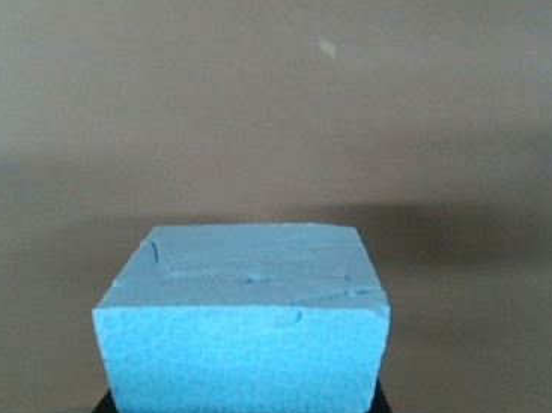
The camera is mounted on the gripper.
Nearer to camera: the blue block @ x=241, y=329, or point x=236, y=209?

The blue block @ x=241, y=329

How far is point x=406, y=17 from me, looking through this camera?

About 10.0 inches

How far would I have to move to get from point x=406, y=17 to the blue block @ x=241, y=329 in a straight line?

About 7.4 inches

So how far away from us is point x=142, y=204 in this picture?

About 10.2 inches

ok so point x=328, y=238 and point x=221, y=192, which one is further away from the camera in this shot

Point x=221, y=192

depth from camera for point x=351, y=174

About 10.3 inches

